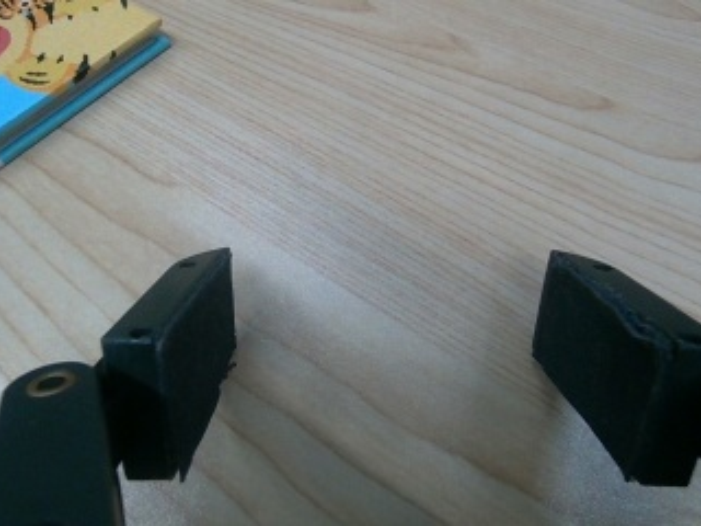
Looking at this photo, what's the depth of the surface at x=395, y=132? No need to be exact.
14 cm
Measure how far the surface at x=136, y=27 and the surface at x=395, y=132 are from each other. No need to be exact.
9 cm
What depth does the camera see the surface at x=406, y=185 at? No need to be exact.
13 cm
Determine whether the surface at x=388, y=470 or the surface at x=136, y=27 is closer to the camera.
the surface at x=388, y=470
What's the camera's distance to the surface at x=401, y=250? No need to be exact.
12 cm
